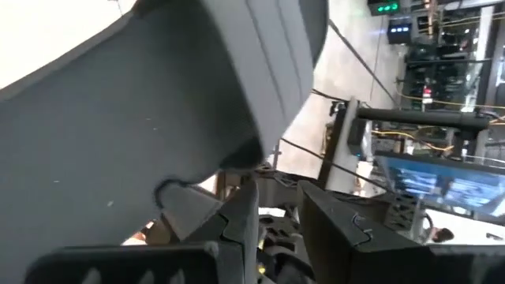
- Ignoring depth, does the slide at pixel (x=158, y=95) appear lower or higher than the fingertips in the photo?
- Higher.
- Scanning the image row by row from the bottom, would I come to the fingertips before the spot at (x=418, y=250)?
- No.
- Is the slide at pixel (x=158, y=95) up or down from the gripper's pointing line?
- Up.
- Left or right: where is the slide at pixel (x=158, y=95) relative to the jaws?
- Left.
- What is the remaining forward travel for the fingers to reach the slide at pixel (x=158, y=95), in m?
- 0.023 metres.
